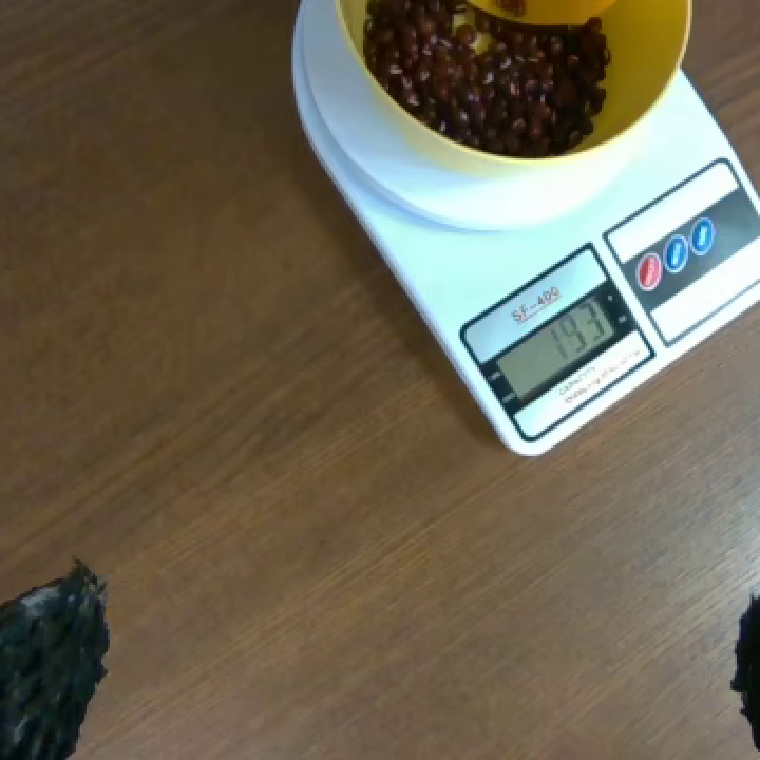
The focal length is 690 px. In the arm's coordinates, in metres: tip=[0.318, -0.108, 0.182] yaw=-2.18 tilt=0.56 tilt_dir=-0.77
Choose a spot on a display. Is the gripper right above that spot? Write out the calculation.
Display: at (581, 330)
Going straight down, the gripper lands at: (383, 508)
Gap right in the image: about 0.080 m
Gap up in the image: about 0.074 m
Image right, in the arm's axes = (cos(yaw), sin(yaw)) = (cos(-2.18), sin(-2.18)) = (-0.572, -0.820)
Image up, in the arm's axes = (-sin(yaw), cos(yaw)) = (0.820, -0.572)
Move = gap right * image right + gap up * image up = 0.080 * (-0.572, -0.820) + 0.074 * (0.820, -0.572) = (0.015, -0.108) m
New position = tip + move = (0.318, -0.108) + (0.015, -0.108) = (0.333, -0.216) m
Distance to move = sqrt(0.015^2 + (-0.108)^2) = 0.109 m
Lined up (within 0.02 m)? 0.109 >= 0.02, so no
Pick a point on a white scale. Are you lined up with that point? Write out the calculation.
White scale: at (575, 267)
Going straight down, the gripper lands at: (383, 508)
Gap right in the image: about 0.077 m
Gap up in the image: about 0.100 m
Image right, in the arm's axes = (cos(yaw), sin(yaw)) = (cos(-2.18), sin(-2.18)) = (-0.572, -0.820)
Image up, in the arm's axes = (-sin(yaw), cos(yaw)) = (0.820, -0.572)
Move = gap right * image right + gap up * image up = 0.077 * (-0.572, -0.820) + 0.100 * (0.820, -0.572) = (0.038, -0.120) m
New position = tip + move = (0.318, -0.108) + (0.038, -0.120) = (0.356, -0.228) m
Distance to move = sqrt(0.038^2 + (-0.120)^2) = 0.126 m
Lined up (within 0.02 m)? 0.126 >= 0.02, so no
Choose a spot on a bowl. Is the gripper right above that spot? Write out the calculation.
Bowl: at (655, 53)
Going straight down, the gripper lands at: (383, 508)
Gap right in the image: about 0.092 m
Gap up in the image: about 0.167 m
Image right, in the arm's axes = (cos(yaw), sin(yaw)) = (cos(-2.18), sin(-2.18)) = (-0.572, -0.820)
Image up, in the arm's axes = (-sin(yaw), cos(yaw)) = (0.820, -0.572)
Move = gap right * image right + gap up * image up = 0.092 * (-0.572, -0.820) + 0.167 * (0.820, -0.572) = (0.084, -0.171) m
New position = tip + move = (0.318, -0.108) + (0.084, -0.171) = (0.402, -0.279) m
Distance to move = sqrt(0.084^2 + (-0.171)^2) = 0.191 m
Lined up (within 0.02 m)? 0.191 >= 0.02, so no
